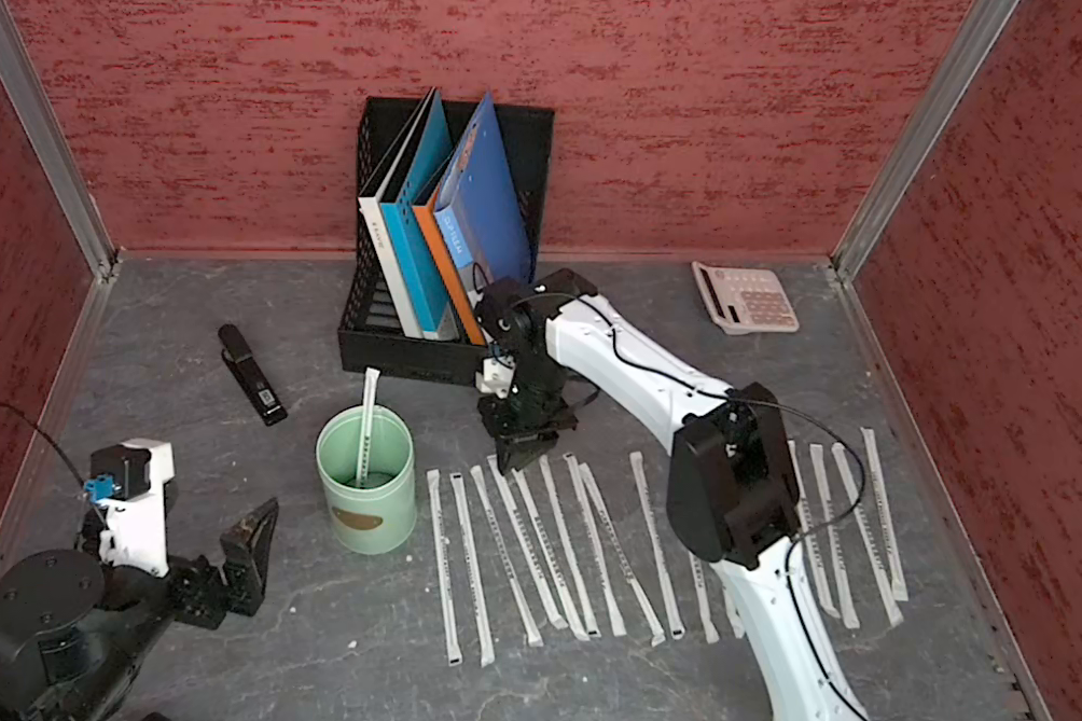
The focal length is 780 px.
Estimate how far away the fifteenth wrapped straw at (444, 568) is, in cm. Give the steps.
True size ~ 23.7 cm
Opposite edges: (430, 468), (458, 667)
Size in pixels = sqrt((458 - 430)**2 + (667 - 468)**2) = 201 px
Distance = focal length * true size / size in pixels = 780 * 23.7 / 201 = 92.0 cm
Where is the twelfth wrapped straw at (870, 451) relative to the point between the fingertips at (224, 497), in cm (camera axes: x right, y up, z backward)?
73.5, -1.8, -36.5
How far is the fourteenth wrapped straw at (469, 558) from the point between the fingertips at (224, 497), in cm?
36.9
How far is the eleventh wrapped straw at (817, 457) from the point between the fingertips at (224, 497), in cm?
75.8
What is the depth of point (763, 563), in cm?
62.8
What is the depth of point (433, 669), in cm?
84.4
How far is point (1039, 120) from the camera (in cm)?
88.0
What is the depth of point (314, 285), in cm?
120.1
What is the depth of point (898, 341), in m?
1.163
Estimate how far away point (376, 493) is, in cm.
81.4
